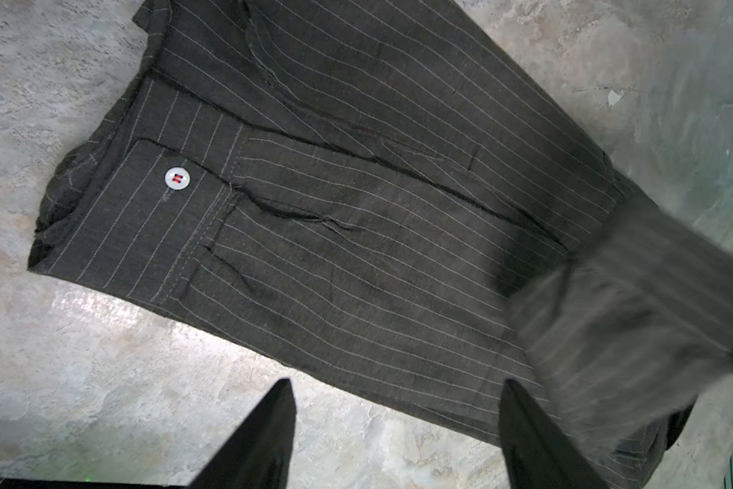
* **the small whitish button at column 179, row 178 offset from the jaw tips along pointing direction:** 0.115m
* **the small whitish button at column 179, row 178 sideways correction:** left 0.118m
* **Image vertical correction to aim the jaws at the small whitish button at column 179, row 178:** up
